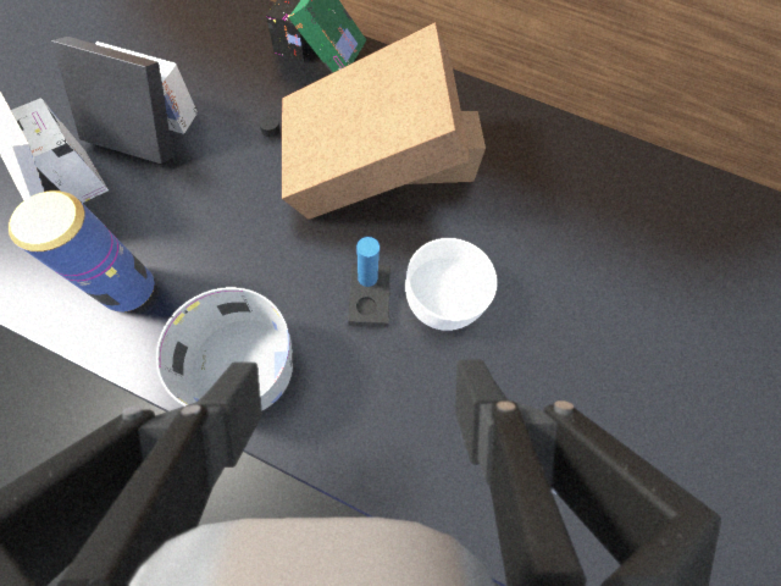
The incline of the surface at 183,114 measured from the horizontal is 90°.
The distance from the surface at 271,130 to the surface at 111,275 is 10 inches.
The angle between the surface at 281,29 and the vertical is 0°.
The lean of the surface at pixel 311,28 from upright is 1°.
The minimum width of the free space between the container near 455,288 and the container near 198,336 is 5 inches.
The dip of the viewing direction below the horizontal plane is 67°.
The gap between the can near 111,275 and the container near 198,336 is 3 inches.
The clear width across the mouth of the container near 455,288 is 3 inches.
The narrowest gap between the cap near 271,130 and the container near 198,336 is 9 inches.
